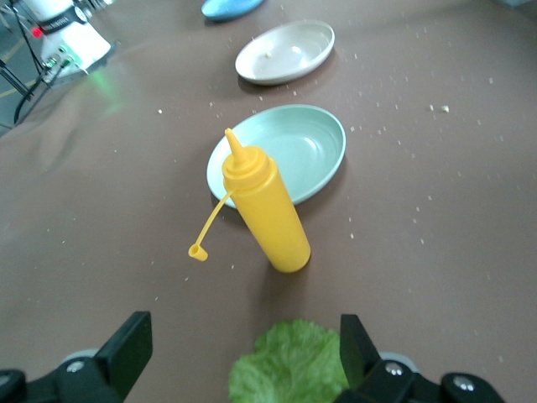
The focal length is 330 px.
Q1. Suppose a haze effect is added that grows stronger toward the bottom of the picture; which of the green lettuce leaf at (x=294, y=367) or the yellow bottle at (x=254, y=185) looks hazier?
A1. the green lettuce leaf

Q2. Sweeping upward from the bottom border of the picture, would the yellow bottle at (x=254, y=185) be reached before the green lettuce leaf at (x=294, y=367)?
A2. no

